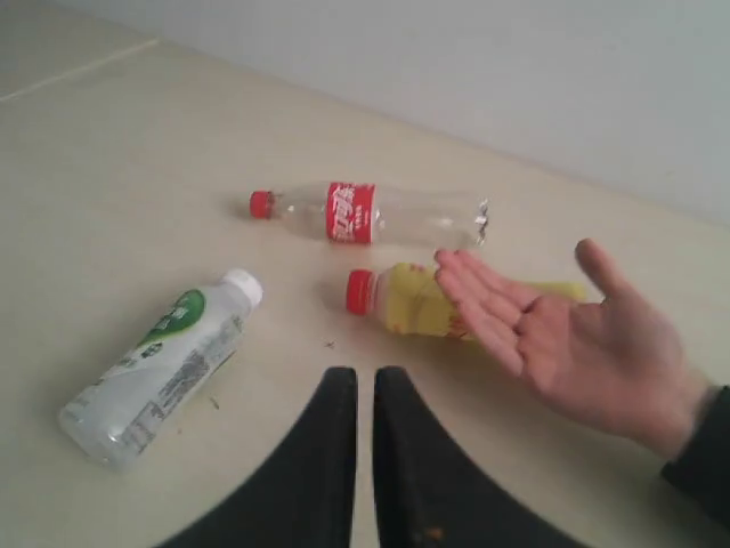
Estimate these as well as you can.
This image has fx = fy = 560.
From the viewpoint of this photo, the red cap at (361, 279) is 490 mm away.
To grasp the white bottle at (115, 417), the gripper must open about 54 mm.
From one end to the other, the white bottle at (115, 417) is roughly 177 mm.
